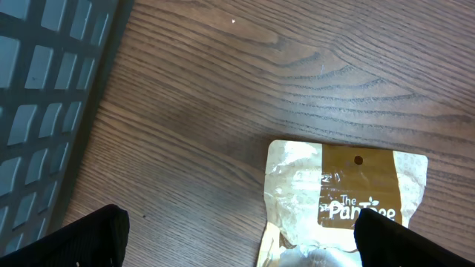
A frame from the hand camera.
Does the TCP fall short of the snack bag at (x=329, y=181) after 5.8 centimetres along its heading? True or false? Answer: true
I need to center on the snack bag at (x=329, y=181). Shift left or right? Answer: From what I can see, right.
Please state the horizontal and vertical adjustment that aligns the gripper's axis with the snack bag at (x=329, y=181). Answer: You'd move 7.2 centimetres to the right and 4.5 centimetres down.
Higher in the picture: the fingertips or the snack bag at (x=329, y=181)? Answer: The snack bag at (x=329, y=181) is higher in the picture.
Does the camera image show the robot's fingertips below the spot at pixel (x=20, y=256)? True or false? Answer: False.
